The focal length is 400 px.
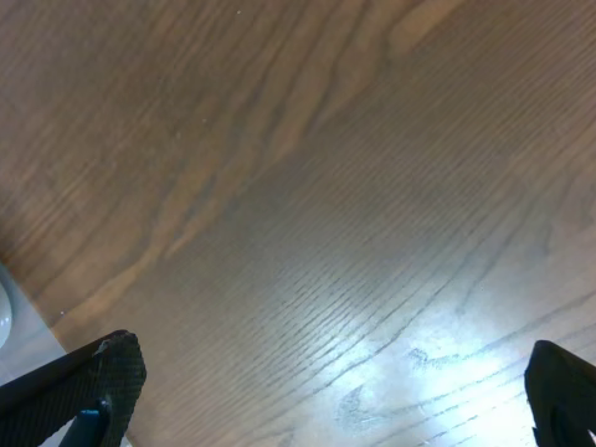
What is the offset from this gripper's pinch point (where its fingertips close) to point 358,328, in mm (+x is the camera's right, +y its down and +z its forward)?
(41, 49, 223)

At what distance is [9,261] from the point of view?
343mm

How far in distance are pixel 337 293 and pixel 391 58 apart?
175mm

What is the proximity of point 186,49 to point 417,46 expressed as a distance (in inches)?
6.25

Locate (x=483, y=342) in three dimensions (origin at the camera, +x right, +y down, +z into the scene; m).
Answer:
(0.147, 0.094, 0.307)

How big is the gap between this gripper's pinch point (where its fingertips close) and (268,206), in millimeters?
216

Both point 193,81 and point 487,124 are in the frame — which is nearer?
point 487,124

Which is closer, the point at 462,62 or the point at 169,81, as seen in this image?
the point at 462,62

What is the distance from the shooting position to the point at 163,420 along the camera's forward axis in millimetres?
362

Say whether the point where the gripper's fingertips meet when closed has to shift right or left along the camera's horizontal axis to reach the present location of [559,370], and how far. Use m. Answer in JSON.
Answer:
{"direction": "right", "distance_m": 0.046}

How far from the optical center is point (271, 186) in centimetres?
30.0

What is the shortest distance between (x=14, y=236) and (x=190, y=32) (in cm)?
21.5

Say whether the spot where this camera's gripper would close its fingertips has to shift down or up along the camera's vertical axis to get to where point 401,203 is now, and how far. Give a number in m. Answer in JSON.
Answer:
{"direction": "up", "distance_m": 0.049}

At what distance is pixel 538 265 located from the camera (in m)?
0.29

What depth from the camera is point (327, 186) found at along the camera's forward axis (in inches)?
11.60

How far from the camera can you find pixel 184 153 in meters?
0.30

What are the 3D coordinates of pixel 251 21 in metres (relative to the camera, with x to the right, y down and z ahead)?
(-0.031, -0.137, 0.275)

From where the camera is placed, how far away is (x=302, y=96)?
0.28 m

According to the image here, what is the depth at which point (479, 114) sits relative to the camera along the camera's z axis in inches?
10.58

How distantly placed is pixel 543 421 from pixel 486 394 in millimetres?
270

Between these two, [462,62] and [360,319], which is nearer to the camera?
[462,62]

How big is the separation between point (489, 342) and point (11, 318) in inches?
15.28

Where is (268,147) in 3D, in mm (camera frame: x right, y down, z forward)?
(-20, -55, 293)

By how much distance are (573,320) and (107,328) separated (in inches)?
14.70

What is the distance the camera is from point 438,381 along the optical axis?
12.58 inches
